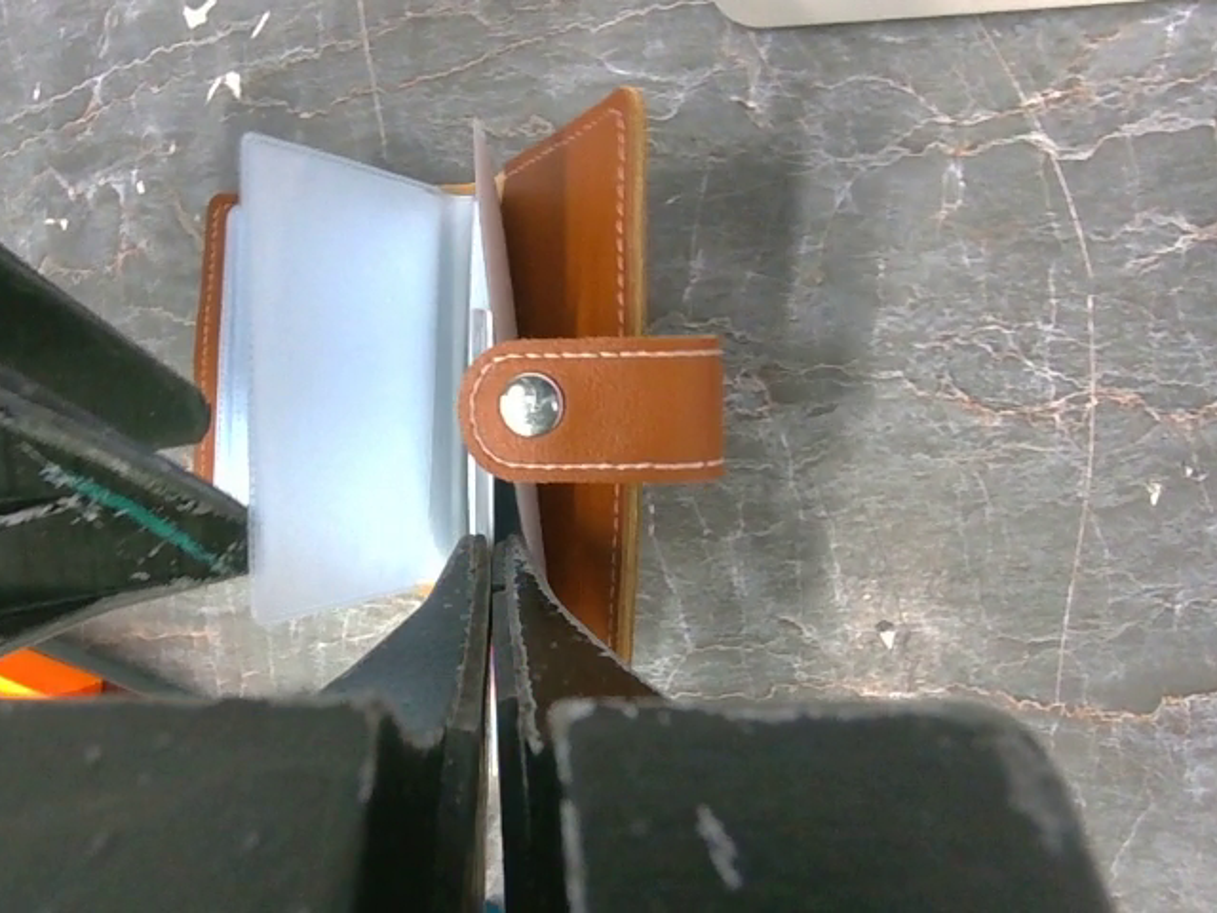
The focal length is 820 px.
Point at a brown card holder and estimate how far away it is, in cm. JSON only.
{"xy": [637, 432], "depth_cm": 11.9}
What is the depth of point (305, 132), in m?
0.223
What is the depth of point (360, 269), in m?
0.190
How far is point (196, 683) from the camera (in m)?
0.239
